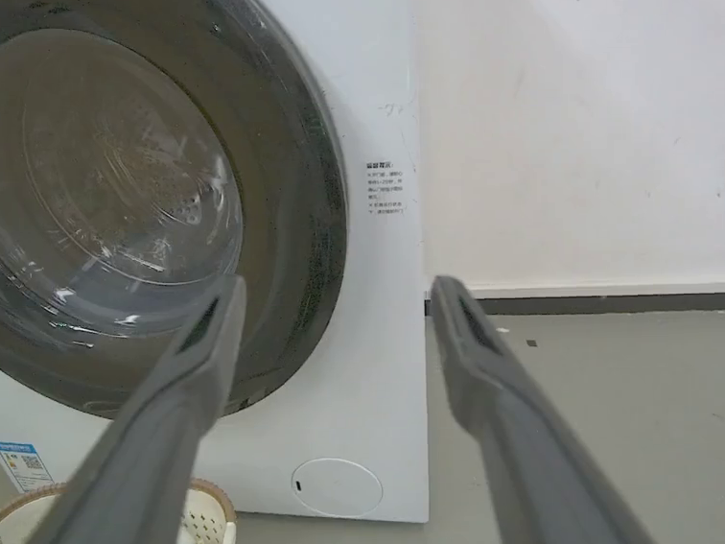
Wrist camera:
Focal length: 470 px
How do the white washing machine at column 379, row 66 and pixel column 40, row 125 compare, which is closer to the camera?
The white washing machine at column 379, row 66
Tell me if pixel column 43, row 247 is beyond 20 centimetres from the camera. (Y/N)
Y
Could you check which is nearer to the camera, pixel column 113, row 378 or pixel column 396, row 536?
Pixel column 113, row 378
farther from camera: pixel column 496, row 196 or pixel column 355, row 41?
Pixel column 496, row 196
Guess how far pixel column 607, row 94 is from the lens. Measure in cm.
Around 82.5 centimetres
